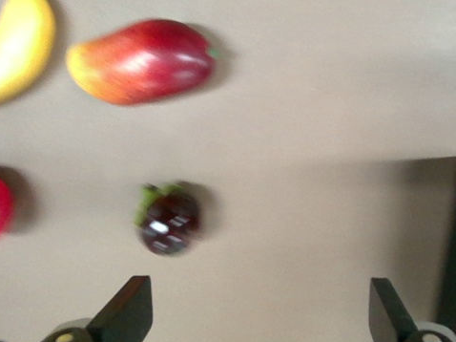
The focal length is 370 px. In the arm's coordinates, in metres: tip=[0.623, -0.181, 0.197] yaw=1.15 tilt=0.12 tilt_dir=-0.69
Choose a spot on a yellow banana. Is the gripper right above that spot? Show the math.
Yellow banana: pixel (11, 56)
Where the gripper would land: (279, 178)
Offset right in the image ≈ -0.223 m
Offset up in the image ≈ 0.118 m
Image right, in the arm's axes = (cos(yaw), sin(yaw)) = (cos(1.15), sin(1.15)) = (0.408, 0.913)
Image up, in the arm's axes = (-sin(yaw), cos(yaw)) = (-0.913, 0.408)
Move = offset right × image right + offset up × image up = -0.223 × (0.408, 0.913) + 0.118 × (-0.913, 0.408) = (-0.199, -0.155) m
Goal = tip + move = (0.623, -0.181) + (-0.199, -0.155) = (0.424, -0.336) m
Length of the move = √((-0.199)² + (-0.155)²) = 0.252 m
Lined up (within 0.02 m)? 0.252 ≥ 0.02, so no
